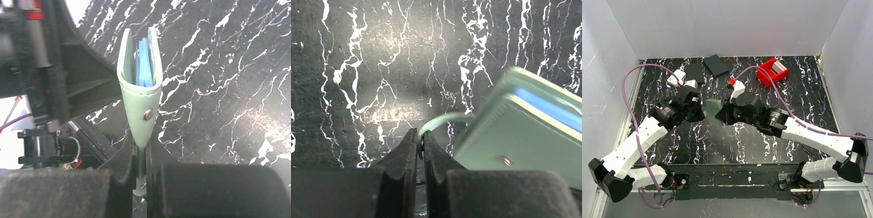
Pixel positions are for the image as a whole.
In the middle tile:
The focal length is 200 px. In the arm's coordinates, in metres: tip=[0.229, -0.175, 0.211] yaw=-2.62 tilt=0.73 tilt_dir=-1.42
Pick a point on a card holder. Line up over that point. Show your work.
Card holder: at (548, 145)
Where the gripper would land: (385, 99)
Gap right in the image ≈ 0.039 m
Gap up in the image ≈ 0.013 m, ignoring height (the point only appears below the landing spot because of the viewpoint)
Image right, in the arm's axes = (cos(yaw), sin(yaw)) = (cos(-2.62), sin(-2.62)) = (-0.867, -0.498)
Image up, in the arm's axes = (-sin(yaw), cos(yaw)) = (0.498, -0.867)
Move = gap right × image right + gap up × image up = 0.039 × (-0.867, -0.498) + 0.013 × (0.498, -0.867) = (-0.027, -0.031) m
Goal = tip + move = (0.229, -0.175) + (-0.027, -0.031) = (0.202, -0.206) m
Length of the move = √((-0.027)² + (-0.031)²) = 0.041 m
Lined up to begin with (within 0.02 m)? 0.041 ≥ 0.02, so no
